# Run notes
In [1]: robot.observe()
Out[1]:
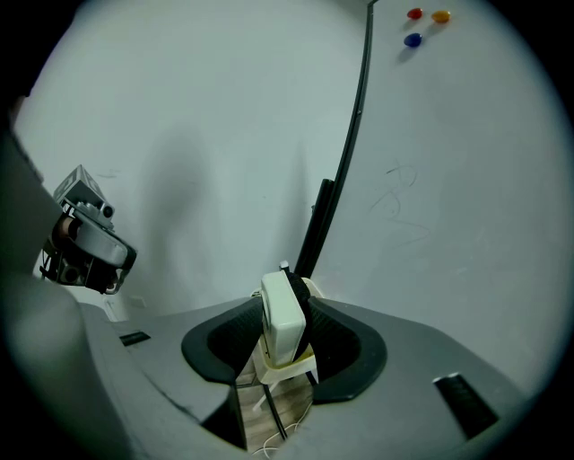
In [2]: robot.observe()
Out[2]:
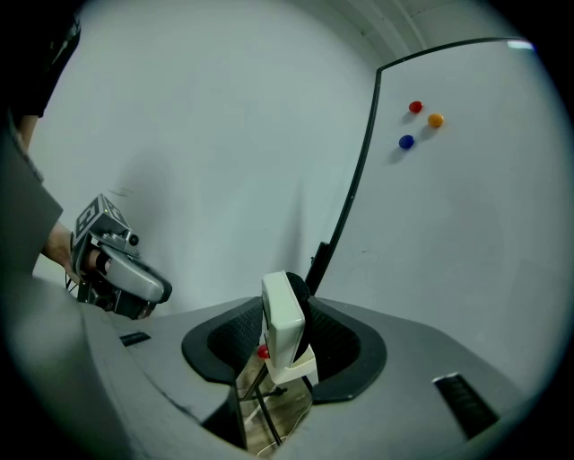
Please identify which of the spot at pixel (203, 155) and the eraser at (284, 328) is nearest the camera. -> eraser at (284, 328)
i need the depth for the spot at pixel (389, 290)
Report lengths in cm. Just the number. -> 16.1
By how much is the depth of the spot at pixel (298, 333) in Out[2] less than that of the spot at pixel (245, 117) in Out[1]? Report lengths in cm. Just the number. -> 36.0
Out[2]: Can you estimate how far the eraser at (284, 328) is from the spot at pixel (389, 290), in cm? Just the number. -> 17.2
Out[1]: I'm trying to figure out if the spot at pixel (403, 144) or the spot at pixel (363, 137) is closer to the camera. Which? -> spot at pixel (403, 144)
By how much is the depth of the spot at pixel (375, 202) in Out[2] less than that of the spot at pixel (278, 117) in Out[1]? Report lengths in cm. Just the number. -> 28.6
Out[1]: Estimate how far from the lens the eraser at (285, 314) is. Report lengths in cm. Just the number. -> 8.3
